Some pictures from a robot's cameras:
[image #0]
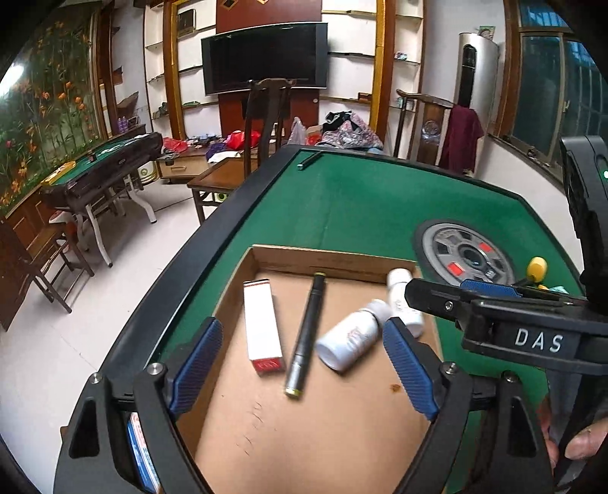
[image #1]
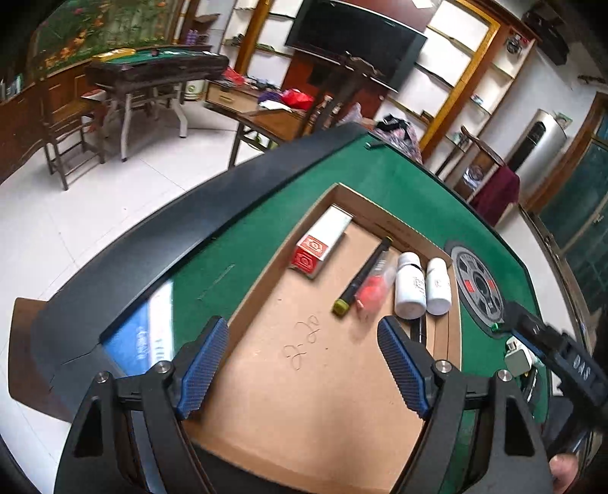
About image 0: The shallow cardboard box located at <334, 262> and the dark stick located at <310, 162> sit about 39 cm from each other.
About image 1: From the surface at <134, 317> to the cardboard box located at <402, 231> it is 31 cm.
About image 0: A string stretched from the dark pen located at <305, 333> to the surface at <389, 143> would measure 226 cm.
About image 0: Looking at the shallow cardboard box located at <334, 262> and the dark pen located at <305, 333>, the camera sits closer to the dark pen.
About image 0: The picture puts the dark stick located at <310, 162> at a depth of 57 cm.
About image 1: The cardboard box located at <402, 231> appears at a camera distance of 29 cm.
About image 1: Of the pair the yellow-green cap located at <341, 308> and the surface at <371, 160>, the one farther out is the surface at <371, 160>.
